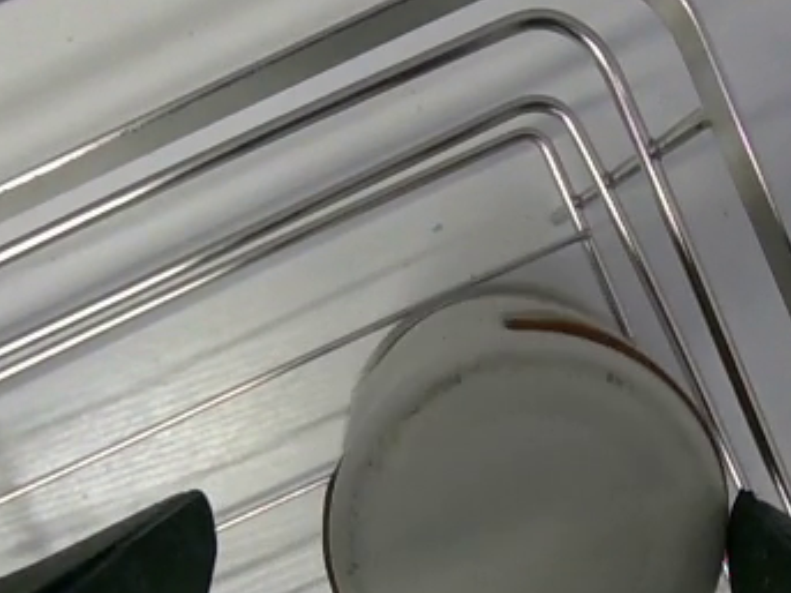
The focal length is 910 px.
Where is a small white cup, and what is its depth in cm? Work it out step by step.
Position in the image: (529, 501)
Edges: (344, 458), (721, 565)
Size in pixels = sqrt((721 - 344)^2 + (565 - 458)^2) = 392 px
Actual size: about 6.2 cm
Depth = focal length * actual size / size in pixels = 910 * 6.2 / 392 = 14.4 cm
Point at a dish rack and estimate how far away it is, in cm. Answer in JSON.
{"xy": [144, 319], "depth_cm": 24.4}
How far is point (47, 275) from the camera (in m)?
0.242
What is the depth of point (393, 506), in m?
0.137
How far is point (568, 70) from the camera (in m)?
0.237
